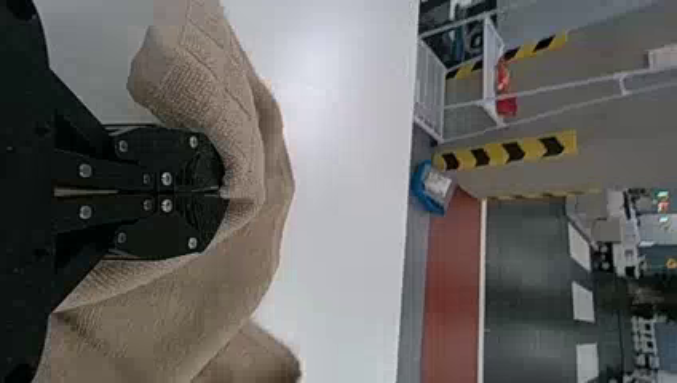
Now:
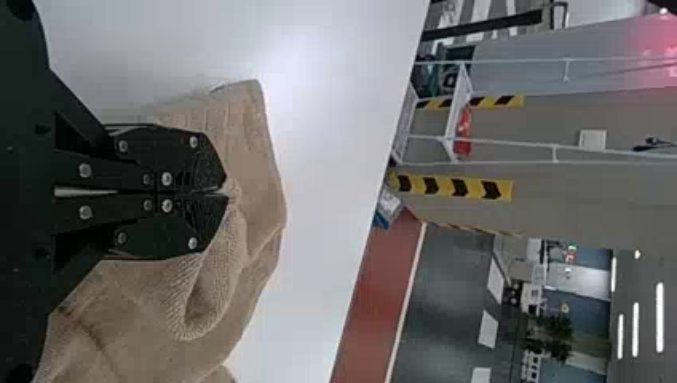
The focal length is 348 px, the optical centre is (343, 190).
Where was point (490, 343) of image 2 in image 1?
[589, 317]
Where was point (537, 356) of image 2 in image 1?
[648, 322]
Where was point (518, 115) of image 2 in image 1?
[564, 54]
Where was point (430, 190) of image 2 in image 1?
[481, 162]
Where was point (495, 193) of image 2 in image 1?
[558, 148]
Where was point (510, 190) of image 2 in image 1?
[574, 141]
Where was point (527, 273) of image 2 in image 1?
[615, 233]
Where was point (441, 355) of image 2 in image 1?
[535, 338]
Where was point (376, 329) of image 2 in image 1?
[455, 322]
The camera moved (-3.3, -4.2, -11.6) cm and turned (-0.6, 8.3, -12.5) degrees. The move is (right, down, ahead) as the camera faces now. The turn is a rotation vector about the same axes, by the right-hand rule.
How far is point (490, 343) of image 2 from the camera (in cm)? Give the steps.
Same point in image 1: (589, 317)
Lens distortion: small
With the camera's turn undone = (589, 317) rotated by (0.6, -8.3, 12.5) degrees = (490, 344)
Parallax in y = 344 - 343 = 1 px, too small to triangulate
Depth ≈ 680.9 cm
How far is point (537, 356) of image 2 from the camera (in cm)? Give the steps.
Same point in image 1: (648, 322)
Lens distortion: small
With the camera's turn undone = (648, 322) rotated by (0.6, -8.3, 12.5) degrees = (537, 356)
Parallax in x = 537 - 537 = 0 px, too small to triangulate
Depth ≈ 1149.9 cm
